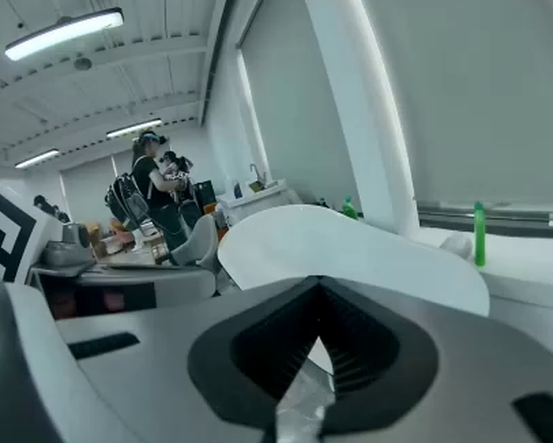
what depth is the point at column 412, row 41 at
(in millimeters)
496 millimeters, roughly.

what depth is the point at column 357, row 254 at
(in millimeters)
1008 millimeters, roughly.

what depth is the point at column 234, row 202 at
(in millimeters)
1493 millimeters, roughly.

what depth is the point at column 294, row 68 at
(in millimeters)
1200 millimeters, roughly.

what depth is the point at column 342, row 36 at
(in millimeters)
624 millimeters, roughly.

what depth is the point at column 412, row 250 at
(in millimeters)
679 millimeters, roughly.

